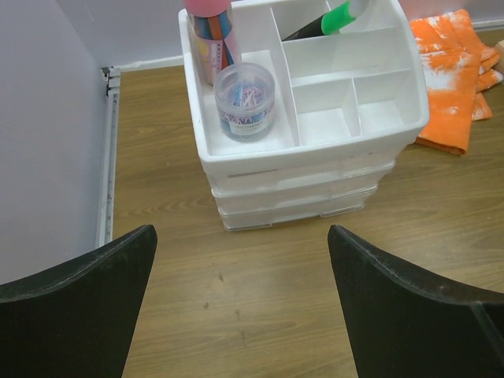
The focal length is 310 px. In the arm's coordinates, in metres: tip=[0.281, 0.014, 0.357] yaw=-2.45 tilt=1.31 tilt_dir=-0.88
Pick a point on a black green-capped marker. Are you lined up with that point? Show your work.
Black green-capped marker: at (332, 17)
Going straight down, the gripper lands at: (254, 303)
Offset right in the picture ≈ 0.084 m
Offset up in the picture ≈ 0.238 m
Picture right, in the arm's axes = (cos(yaw), sin(yaw)) = (cos(-2.45), sin(-2.45)) = (-0.770, -0.638)
Picture up, in the arm's axes = (-sin(yaw), cos(yaw)) = (0.638, -0.770)
Move = offset right × picture right + offset up × picture up = 0.084 × (-0.770, -0.638) + 0.238 × (0.638, -0.770) = (0.087, -0.237) m
Target = tip + move = (0.281, 0.014) + (0.087, -0.237) = (0.368, -0.223) m
Length of the move = √(0.087² + (-0.237)²) = 0.252 m
Lined up (within 0.02 m)? 0.252 ≥ 0.02, so no
